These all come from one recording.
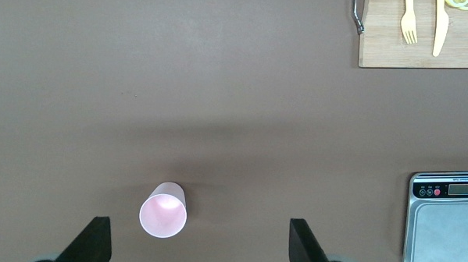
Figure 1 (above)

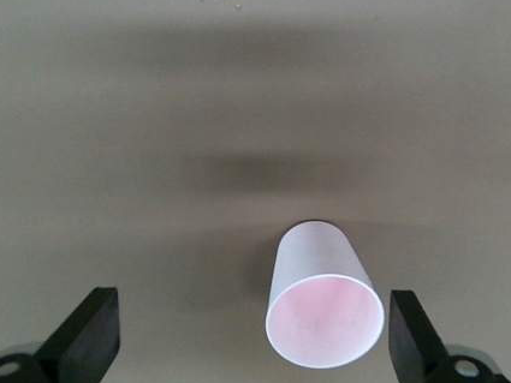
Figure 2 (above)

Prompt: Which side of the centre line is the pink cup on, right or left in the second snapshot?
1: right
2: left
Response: 1

